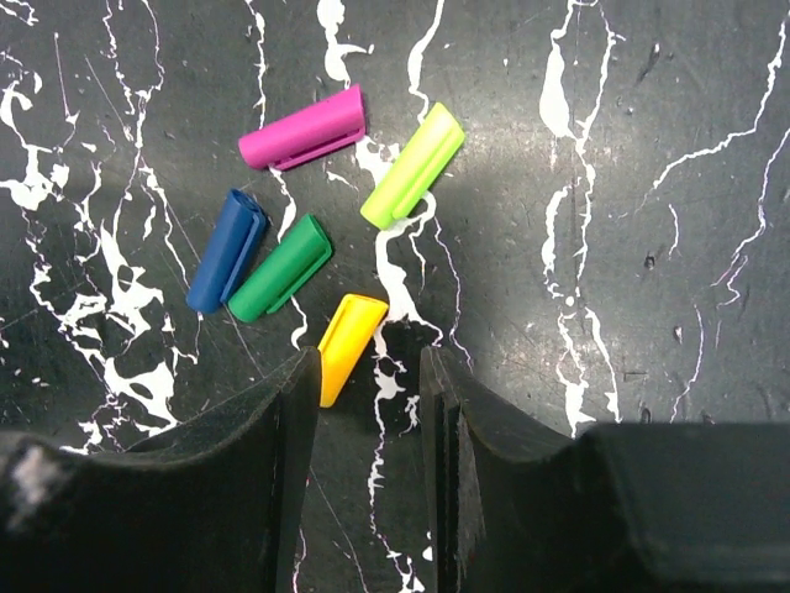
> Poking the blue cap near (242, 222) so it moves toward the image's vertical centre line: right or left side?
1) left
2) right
1
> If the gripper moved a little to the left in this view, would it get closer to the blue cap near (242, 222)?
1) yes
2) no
1
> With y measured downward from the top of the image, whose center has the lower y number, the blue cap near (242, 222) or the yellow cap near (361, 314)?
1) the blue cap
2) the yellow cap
1
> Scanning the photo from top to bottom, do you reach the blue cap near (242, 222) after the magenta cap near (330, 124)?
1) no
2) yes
2
